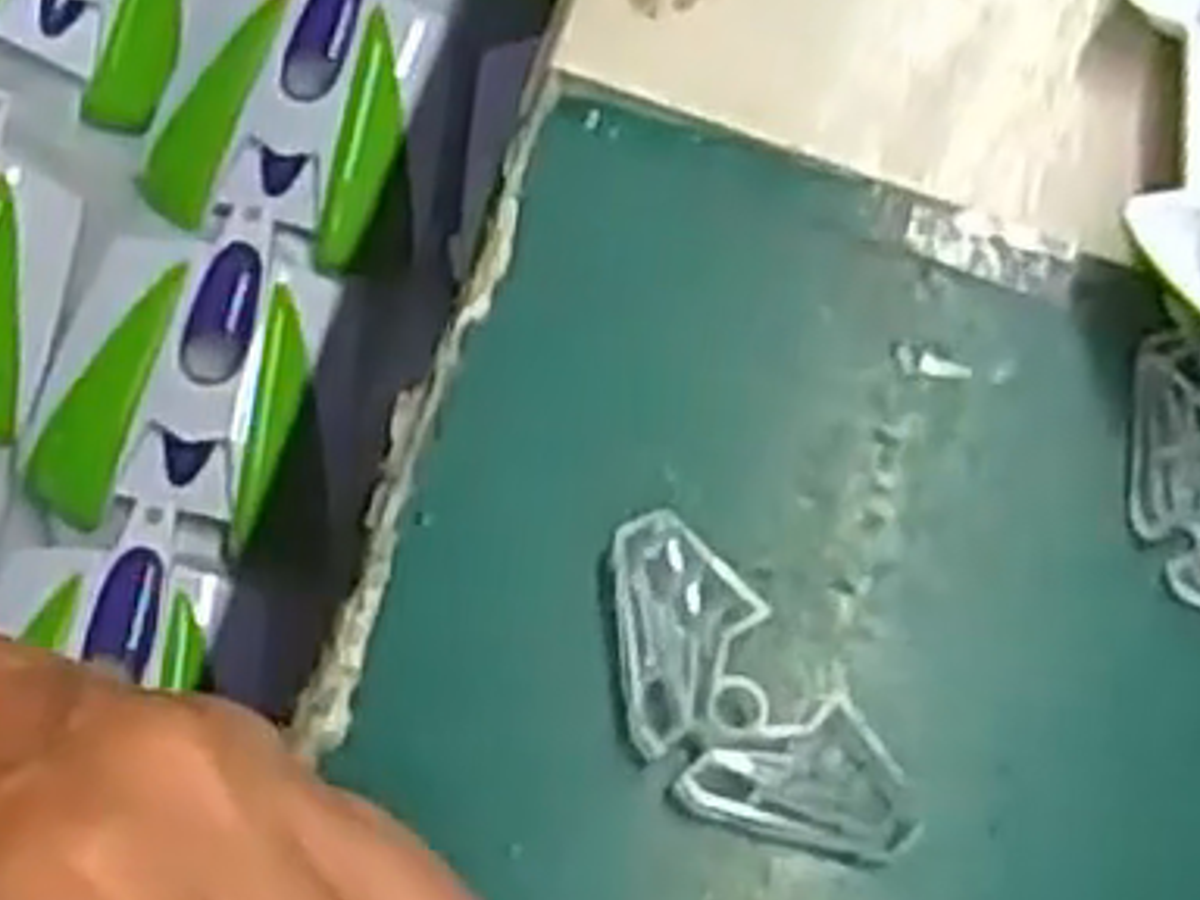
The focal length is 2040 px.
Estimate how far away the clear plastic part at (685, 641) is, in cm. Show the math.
Edges: (641, 514), (669, 772)
Real size ≈ 4.3 cm
Apparent size = sqrt((669 - 641)^2 + (772 - 514)^2) = 260 px
Distance = focal length * real size / apparent size = 2040 * 4.3 / 260 = 33.7 cm
